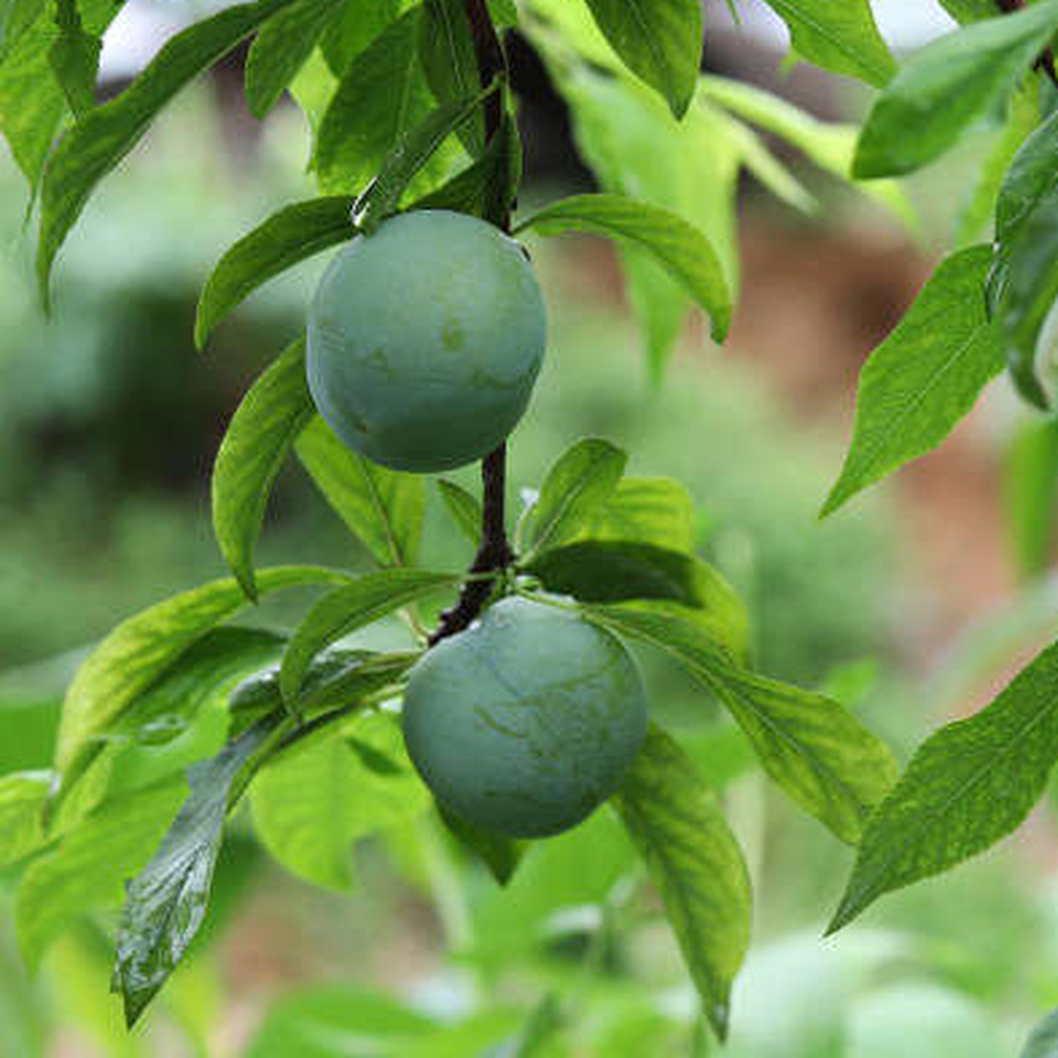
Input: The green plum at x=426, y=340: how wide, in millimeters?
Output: 40 millimeters
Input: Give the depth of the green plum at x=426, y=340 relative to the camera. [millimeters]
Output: 473 millimeters
